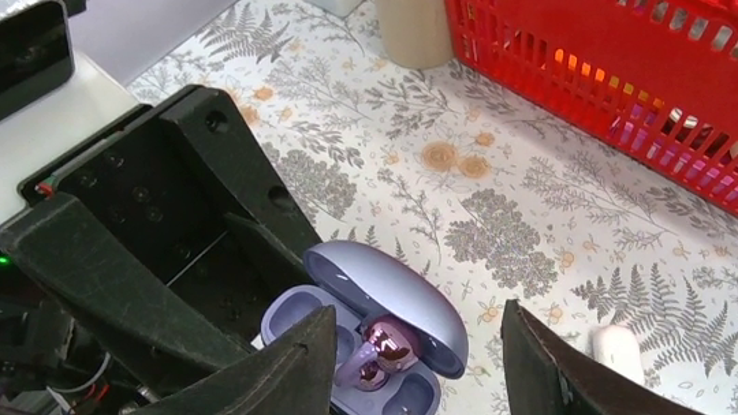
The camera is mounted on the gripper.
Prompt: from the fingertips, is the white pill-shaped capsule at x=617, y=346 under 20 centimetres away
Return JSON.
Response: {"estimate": false}

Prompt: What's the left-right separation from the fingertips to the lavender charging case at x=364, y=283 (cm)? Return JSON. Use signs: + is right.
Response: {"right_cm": -1.7}

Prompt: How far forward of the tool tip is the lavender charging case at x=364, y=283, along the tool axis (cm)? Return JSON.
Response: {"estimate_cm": 1.4}

